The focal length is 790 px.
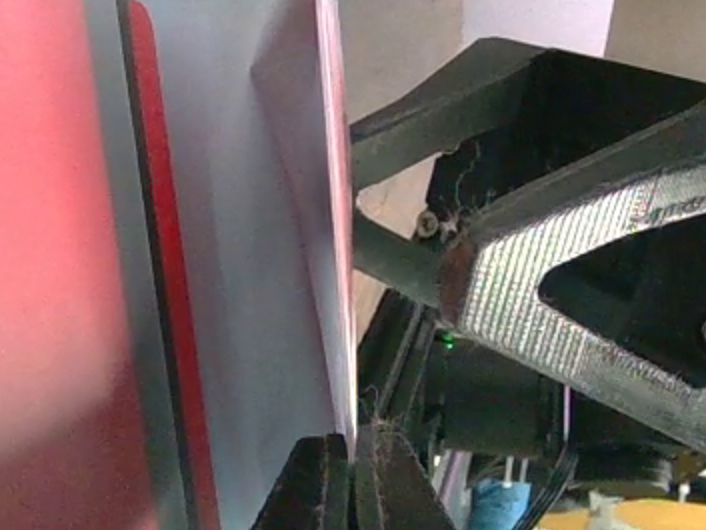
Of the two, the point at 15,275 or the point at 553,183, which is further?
the point at 553,183

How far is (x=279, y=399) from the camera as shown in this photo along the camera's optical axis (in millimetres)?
111

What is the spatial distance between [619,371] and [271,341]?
57 millimetres

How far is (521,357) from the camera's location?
0.12 meters

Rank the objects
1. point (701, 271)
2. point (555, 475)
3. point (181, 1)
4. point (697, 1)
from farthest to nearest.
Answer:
point (555, 475) > point (697, 1) > point (701, 271) > point (181, 1)

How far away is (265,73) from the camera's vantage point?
10.5 centimetres

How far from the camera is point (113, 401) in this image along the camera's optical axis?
0.10 metres

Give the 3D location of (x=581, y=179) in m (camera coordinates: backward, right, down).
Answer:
(-0.117, 0.034, -0.013)

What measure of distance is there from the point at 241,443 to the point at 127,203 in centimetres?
3.8

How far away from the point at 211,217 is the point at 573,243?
2.03 inches

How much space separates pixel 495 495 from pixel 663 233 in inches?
28.30

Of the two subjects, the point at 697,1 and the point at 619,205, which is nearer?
the point at 619,205

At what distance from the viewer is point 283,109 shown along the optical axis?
10.5 cm

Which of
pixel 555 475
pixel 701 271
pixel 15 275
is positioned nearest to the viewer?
pixel 15 275

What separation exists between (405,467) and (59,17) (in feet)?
0.21

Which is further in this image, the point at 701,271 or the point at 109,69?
the point at 701,271

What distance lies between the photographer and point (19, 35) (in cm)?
8.3

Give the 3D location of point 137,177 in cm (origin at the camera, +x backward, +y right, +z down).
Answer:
(-10.2, -2.8, -1.2)

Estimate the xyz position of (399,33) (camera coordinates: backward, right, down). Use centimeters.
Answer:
(-35.9, 2.1, -10.9)

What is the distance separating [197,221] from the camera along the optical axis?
0.11 meters

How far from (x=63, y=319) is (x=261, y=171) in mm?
34

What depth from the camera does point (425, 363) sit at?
41.3 cm

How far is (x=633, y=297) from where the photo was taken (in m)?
0.15
